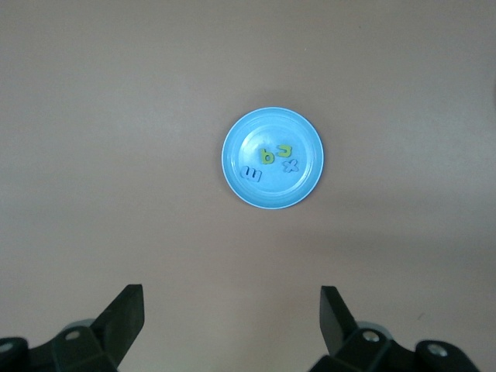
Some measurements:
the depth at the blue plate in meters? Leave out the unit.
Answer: 0.604
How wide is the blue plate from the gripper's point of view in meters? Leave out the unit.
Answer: 0.200
